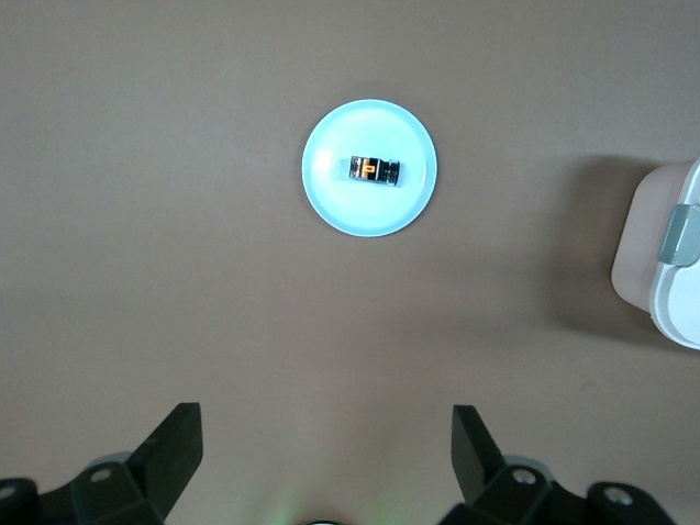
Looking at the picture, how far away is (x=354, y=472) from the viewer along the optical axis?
677mm

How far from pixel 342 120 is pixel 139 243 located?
0.351 metres

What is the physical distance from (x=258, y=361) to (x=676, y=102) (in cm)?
69.7

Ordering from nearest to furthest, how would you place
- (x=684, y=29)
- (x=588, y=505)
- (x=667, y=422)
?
(x=588, y=505) < (x=684, y=29) < (x=667, y=422)

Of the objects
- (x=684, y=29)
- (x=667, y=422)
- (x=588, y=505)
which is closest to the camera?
(x=588, y=505)

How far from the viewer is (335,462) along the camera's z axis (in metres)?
0.676

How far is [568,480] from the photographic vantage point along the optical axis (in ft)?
2.174

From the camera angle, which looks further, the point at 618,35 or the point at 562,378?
the point at 562,378

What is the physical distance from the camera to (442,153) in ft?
1.962

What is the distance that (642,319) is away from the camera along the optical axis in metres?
0.619

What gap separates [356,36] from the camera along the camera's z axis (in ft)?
1.904

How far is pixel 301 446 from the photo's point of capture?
2.213 ft

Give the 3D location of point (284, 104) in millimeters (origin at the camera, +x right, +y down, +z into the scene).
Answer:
(-92, -221, 598)

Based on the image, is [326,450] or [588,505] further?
[326,450]

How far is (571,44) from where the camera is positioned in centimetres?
56.7

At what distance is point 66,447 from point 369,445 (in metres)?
0.498

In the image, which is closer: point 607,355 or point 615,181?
point 615,181

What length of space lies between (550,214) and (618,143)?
132 millimetres

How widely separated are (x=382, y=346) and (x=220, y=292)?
0.258 m

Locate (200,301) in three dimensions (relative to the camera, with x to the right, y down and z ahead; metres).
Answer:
(-0.227, 0.059, 0.646)

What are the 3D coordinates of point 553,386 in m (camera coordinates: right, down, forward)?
(0.310, 0.189, 0.641)

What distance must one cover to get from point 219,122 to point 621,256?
1.950 ft

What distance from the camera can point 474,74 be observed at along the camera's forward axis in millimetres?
580
